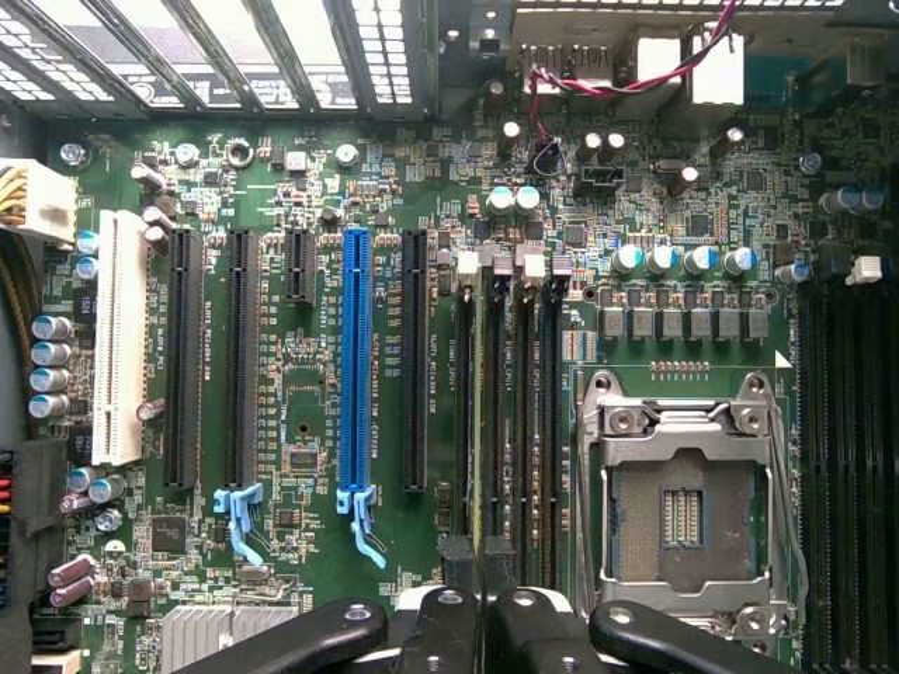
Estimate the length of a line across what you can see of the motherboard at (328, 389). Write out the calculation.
Physical size ≈ 27.1 cm
Opposite edges: (39, 393), (799, 383)
Size in the image = √((799 − 39)² + (393 − 383)²) = 760 px
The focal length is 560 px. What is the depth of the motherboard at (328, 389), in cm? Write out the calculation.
Depth = focal length × physical size ÷ size in the image = 560 × 27.1 ÷ 760 = 20.0 cm
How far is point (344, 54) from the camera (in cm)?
15.9
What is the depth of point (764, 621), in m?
0.192
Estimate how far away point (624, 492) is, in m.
0.195
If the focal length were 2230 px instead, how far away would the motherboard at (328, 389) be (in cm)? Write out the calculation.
Depth = focal length × physical size ÷ size in the image = 2230 × 27.1 ÷ 760 = 79.5 cm
